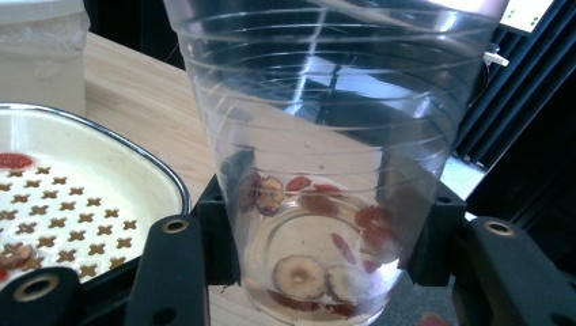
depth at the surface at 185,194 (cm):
14
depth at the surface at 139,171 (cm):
16
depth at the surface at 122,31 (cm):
140
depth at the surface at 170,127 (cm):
41
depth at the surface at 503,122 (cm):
194
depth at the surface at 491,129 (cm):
198
